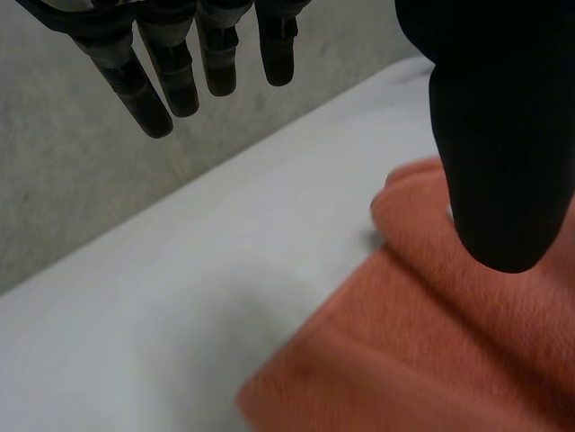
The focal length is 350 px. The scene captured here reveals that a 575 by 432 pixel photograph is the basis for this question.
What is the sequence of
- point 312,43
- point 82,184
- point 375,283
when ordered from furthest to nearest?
point 312,43 → point 82,184 → point 375,283

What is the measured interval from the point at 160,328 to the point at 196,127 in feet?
1.37

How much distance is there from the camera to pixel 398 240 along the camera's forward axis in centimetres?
24.5

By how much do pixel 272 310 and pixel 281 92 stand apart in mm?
554

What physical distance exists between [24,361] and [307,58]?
66.5cm

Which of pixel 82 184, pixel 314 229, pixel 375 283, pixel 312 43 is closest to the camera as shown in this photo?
pixel 375 283

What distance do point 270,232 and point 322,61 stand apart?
20.49 inches

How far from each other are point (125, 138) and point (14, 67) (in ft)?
0.51

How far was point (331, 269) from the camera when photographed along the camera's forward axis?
0.27 meters

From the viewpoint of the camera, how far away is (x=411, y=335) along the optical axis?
200 millimetres

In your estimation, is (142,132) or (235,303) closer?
(235,303)

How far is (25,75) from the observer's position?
1.506 ft

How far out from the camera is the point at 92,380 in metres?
0.26

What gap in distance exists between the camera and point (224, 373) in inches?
8.78

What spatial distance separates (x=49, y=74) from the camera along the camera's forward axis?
0.47 m

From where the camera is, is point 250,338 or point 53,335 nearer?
point 250,338

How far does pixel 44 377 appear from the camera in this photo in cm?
28.9

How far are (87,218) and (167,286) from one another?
279 mm

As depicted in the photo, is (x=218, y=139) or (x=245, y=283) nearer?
(x=245, y=283)

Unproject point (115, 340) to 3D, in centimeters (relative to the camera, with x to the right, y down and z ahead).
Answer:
(-14.7, 10.4, 29.8)

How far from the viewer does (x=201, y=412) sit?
0.668 ft

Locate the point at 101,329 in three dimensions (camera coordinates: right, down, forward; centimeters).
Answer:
(-17.1, 10.1, 32.0)

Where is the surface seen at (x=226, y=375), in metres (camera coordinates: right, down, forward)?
(-0.039, 0.098, 0.221)
